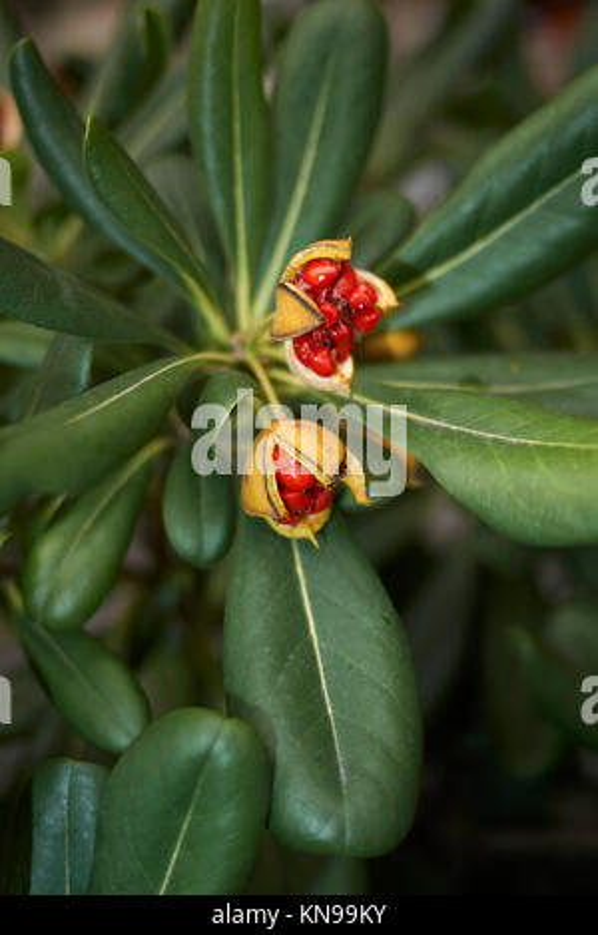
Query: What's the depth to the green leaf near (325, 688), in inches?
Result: roughly 6.5 inches
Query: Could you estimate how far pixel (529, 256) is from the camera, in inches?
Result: roughly 7.1 inches
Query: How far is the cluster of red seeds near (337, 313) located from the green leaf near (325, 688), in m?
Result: roughly 0.047 meters
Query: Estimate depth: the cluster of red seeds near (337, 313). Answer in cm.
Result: roughly 16.0 centimeters
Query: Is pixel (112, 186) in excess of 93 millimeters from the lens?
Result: yes
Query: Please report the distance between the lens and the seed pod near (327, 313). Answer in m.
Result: roughly 0.159 meters
